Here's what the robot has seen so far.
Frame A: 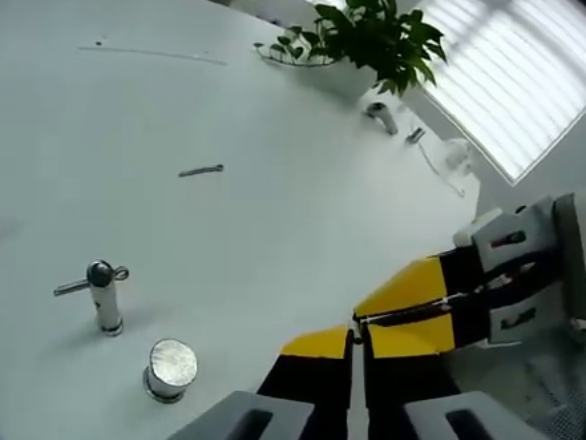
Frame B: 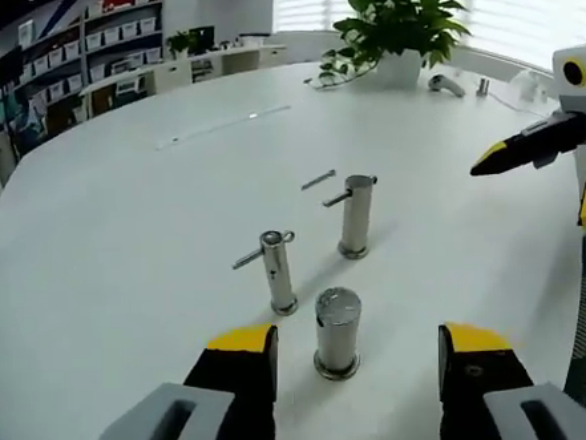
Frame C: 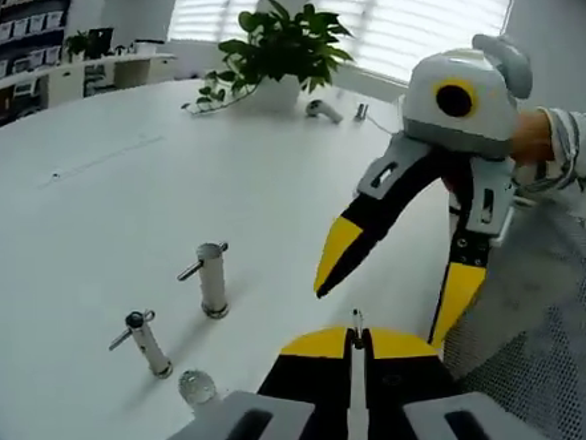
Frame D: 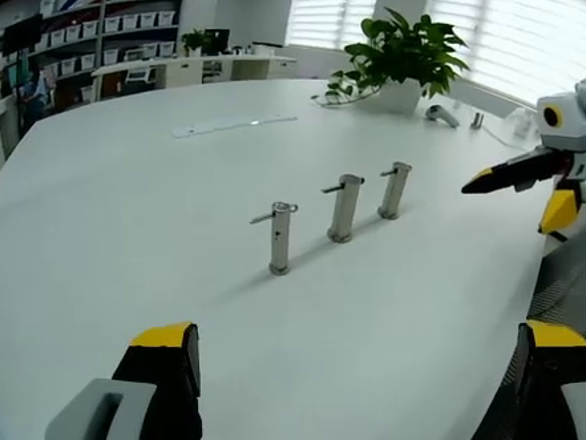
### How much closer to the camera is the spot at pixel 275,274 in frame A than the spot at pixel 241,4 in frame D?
4061 millimetres

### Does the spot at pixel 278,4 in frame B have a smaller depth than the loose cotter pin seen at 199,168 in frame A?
no

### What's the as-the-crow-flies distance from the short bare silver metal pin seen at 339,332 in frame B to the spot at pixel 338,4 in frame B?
3570 millimetres

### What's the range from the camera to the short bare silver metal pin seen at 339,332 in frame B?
112 millimetres

